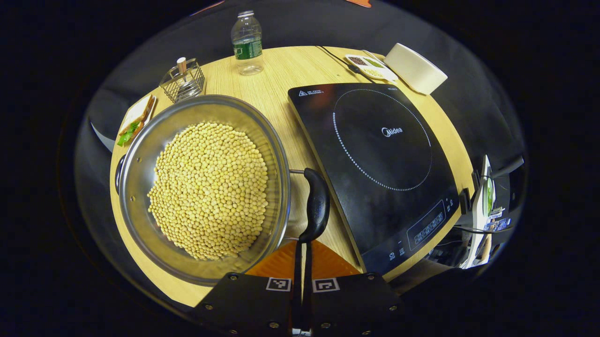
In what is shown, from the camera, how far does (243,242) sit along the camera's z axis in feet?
0.49

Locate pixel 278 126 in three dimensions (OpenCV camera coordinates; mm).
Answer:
(-30, -74, 205)

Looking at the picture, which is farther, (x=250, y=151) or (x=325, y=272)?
(x=250, y=151)

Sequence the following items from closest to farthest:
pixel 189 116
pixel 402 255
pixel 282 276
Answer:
1. pixel 282 276
2. pixel 402 255
3. pixel 189 116

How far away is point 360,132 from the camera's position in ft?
0.53

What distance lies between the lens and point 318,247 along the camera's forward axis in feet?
0.37

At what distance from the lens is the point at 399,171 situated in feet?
0.48

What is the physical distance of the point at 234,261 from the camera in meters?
0.14

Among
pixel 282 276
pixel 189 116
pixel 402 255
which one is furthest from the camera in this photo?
pixel 189 116

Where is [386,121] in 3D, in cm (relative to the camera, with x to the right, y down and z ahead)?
(11.9, -7.7, 16.8)

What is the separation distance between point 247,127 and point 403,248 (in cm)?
25.7

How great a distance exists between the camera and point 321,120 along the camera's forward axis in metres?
0.16

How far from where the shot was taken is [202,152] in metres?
0.17

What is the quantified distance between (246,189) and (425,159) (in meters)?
0.24

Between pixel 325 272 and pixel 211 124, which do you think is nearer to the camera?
pixel 325 272

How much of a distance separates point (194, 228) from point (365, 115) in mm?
279

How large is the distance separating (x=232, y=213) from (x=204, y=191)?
0.166ft

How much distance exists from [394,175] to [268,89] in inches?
10.04

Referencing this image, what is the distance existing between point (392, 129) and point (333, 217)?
0.15 metres

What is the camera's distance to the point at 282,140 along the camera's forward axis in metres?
0.20

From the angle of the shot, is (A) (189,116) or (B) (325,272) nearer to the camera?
(B) (325,272)

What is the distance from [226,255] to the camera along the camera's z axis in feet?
0.46

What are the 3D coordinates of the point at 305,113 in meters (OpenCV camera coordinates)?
(0.008, -0.078, 0.166)
